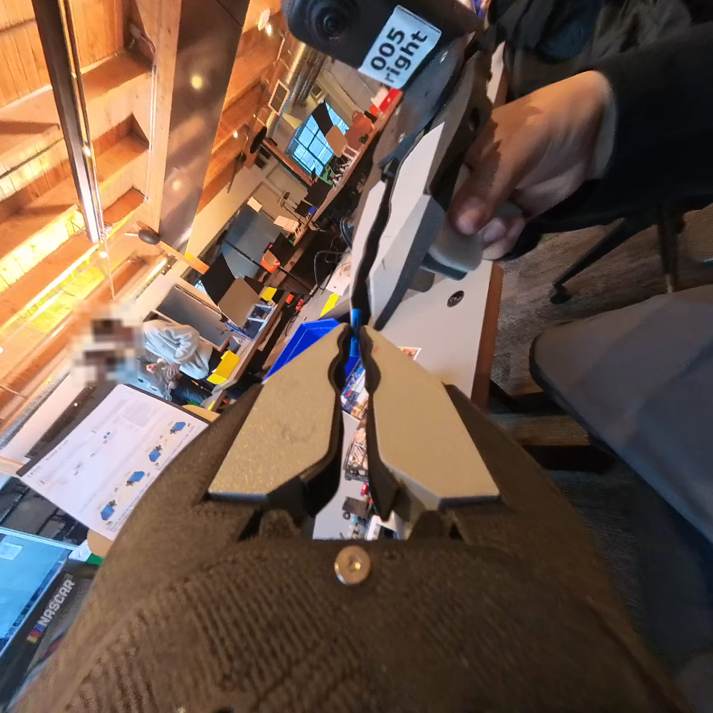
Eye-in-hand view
Operator: Point 293,311 is how far from the camera? I need it in meters. Leave out the unit.
Robot: 2.440
Operator: How far away does point 636,119 sit from the point where this was shot? I need it in meters. Leave out the unit.
Robot: 0.165
Operator: the depth at point 544,485? I need it in meters. Leave out the unit.
Robot: 0.066
Operator: What distance is point 234,382 from the camera at? I need it in meters. Leave out the unit.
Robot: 2.021
Operator: Estimate the distance between the camera and point 403,486. I need it in meters. Leave out the unit.
Robot: 0.067
Operator: For point 0,359 and point 413,52, whose distance to the camera is larger?
Robot: point 0,359
